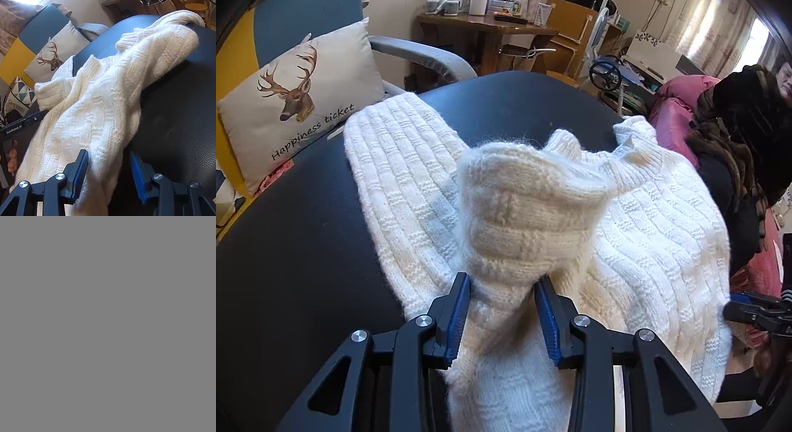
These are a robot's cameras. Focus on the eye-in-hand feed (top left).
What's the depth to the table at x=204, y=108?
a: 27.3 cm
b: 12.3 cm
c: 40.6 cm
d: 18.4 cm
b
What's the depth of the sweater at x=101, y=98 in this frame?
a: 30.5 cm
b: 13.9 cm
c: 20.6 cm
b
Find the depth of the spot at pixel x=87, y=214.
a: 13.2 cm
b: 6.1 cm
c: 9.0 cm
c
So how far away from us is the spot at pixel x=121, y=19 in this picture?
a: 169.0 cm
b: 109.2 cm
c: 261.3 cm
b
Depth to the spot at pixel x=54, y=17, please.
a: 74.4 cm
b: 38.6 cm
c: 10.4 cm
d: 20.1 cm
a
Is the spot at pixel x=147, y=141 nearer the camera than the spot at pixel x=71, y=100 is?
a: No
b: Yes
b
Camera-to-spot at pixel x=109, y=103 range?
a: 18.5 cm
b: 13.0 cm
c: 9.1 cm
b
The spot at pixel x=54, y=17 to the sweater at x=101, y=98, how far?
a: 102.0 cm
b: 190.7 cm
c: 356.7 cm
a
